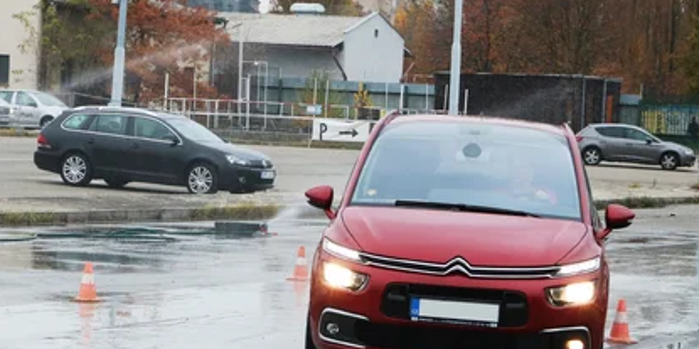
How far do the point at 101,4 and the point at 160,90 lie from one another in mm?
4243

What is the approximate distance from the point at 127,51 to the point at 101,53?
3.36 feet

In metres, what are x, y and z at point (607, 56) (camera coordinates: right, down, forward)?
(12.06, -5.52, 78.80)

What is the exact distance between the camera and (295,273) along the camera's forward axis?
53.0 feet

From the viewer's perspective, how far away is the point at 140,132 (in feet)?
100.0

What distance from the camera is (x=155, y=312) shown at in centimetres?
1319

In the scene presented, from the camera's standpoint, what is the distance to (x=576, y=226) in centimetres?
1019

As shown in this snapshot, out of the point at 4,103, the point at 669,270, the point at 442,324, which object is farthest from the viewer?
the point at 4,103

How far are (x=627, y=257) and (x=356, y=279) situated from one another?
11903mm

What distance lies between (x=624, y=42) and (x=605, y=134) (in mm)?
23401

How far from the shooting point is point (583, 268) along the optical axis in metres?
9.64

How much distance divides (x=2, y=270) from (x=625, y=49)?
64.6m

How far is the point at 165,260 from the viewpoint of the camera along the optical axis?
18154 millimetres

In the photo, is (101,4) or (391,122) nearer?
(391,122)

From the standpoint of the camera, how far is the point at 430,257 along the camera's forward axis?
31.0 feet

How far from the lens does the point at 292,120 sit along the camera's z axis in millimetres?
60725

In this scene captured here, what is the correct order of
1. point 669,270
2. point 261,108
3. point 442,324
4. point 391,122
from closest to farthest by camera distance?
point 442,324 < point 391,122 < point 669,270 < point 261,108

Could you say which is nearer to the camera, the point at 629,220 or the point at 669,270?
the point at 629,220

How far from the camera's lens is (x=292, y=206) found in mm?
28283

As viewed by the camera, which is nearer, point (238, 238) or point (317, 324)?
point (317, 324)

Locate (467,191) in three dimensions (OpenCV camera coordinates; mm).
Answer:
(738, 105, 10551)

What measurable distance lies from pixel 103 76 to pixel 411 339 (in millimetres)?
61883

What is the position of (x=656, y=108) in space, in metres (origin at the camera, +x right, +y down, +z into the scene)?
(12.17, -2.61, 66.83)
